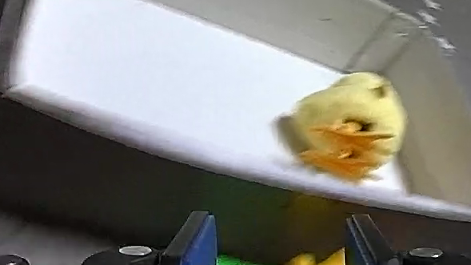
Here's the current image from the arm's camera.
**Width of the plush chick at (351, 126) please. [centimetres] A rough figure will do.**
approx. 7 centimetres

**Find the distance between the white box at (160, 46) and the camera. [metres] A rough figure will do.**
approx. 0.37 metres

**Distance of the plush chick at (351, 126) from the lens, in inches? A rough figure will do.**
approx. 14 inches

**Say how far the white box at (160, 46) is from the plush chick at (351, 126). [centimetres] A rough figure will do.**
approx. 13 centimetres

